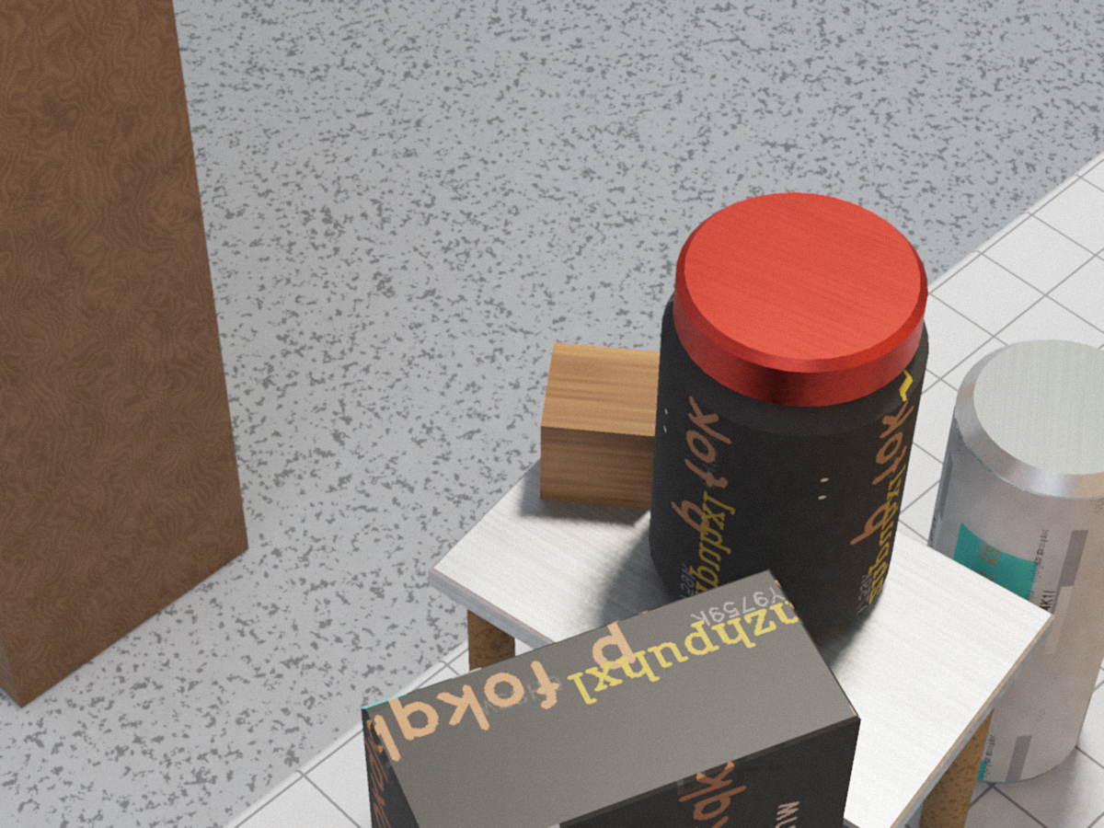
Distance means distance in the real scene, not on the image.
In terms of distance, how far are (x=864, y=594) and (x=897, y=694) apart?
0.082 ft

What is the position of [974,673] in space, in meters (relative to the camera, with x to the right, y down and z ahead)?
(0.102, 0.063, 0.586)

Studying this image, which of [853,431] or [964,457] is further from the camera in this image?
[964,457]

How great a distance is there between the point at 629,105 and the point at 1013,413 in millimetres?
1449

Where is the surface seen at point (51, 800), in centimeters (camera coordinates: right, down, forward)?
(-32.4, 25.1, 156.8)

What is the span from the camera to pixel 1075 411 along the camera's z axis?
59.9 centimetres

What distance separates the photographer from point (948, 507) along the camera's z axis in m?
0.620

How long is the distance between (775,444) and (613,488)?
0.294 feet

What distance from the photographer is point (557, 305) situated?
1867 millimetres

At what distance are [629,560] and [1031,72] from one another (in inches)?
60.35

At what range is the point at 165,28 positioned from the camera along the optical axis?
4.413ft

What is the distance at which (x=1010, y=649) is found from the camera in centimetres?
59.1

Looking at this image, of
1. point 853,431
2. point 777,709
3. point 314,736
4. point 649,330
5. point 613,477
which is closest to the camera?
point 777,709

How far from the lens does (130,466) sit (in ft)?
5.078

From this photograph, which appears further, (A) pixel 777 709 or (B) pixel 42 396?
(B) pixel 42 396

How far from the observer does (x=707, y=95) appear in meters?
2.032

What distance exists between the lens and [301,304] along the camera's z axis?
1.866 metres

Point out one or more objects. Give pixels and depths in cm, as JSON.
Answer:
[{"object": "can", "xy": [1032, 532], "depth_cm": 59.8}]
